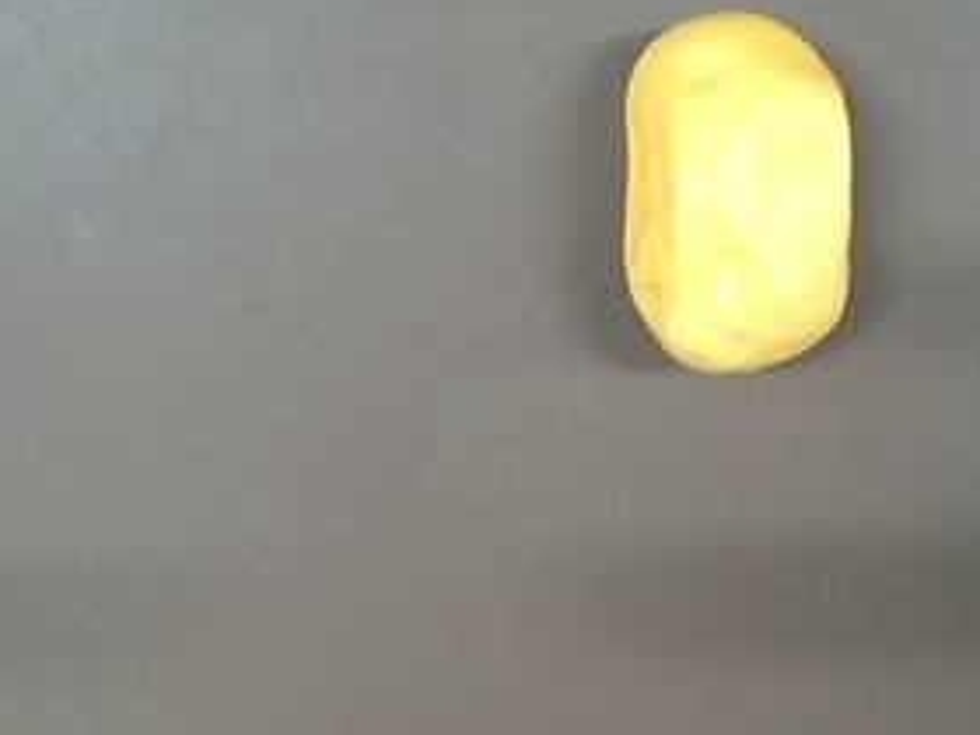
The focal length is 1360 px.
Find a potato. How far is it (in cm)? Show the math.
Position in the image: (736, 187)
Edge pixels: (736, 12), (736, 372)
Apparent span = 372 - 12 = 360 px
Actual span ≈ 9.0 cm
Depth = focal length * actual span / apparent span = 1360 * 9.0 / 360 = 34.0 cm
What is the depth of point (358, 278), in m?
0.389
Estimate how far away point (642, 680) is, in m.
0.410
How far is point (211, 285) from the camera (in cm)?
39.1
